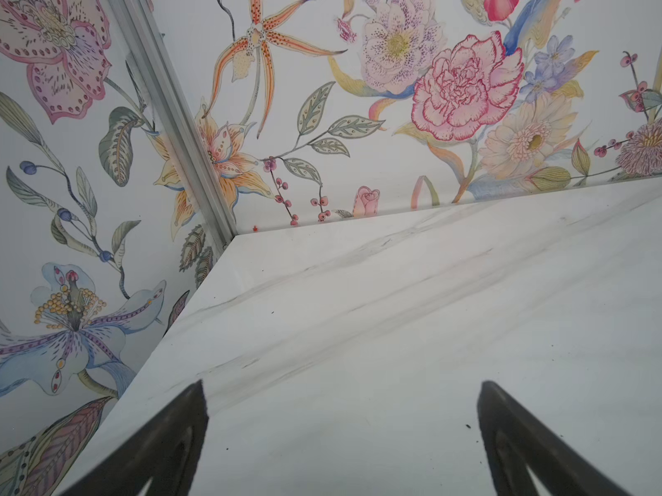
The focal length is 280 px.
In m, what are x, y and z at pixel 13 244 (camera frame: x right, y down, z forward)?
(-0.283, -0.003, 0.261)

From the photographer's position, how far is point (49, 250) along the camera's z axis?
28.6cm

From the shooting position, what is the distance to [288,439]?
0.698 feet

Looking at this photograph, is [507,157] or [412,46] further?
[507,157]

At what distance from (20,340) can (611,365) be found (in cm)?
49.0

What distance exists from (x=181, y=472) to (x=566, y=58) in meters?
0.562

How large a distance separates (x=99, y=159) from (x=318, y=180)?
298mm

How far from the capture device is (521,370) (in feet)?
0.707

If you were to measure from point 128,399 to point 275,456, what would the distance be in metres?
0.164

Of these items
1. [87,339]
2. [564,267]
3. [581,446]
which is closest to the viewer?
[581,446]

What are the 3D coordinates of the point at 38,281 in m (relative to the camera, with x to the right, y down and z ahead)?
(-0.276, 0.029, 0.276)

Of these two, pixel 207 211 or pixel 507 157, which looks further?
pixel 207 211

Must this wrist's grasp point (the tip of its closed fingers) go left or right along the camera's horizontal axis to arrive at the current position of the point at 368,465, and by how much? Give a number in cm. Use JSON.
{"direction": "right", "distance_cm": 2.2}

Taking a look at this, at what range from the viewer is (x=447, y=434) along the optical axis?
0.632 ft

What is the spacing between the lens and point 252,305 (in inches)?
13.71

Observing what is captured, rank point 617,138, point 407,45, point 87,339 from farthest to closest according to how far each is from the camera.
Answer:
point 617,138, point 407,45, point 87,339

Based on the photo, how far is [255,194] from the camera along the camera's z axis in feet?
1.719

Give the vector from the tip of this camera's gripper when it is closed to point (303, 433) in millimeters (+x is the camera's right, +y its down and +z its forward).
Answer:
(-23, 82, 119)

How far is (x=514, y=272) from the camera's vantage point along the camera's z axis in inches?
11.87

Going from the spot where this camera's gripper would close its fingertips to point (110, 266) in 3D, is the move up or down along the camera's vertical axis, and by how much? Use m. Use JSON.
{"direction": "up", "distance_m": 0.028}

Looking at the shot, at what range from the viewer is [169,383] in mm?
278

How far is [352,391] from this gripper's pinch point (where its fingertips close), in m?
0.152

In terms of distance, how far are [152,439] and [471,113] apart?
1.621 ft

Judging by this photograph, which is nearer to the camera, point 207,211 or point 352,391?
point 352,391

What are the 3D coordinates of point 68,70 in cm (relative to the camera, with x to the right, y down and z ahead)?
(-28.8, -18.3, 31.5)

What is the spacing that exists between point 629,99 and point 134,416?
71.3 centimetres

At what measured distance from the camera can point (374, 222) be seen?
1.490 ft
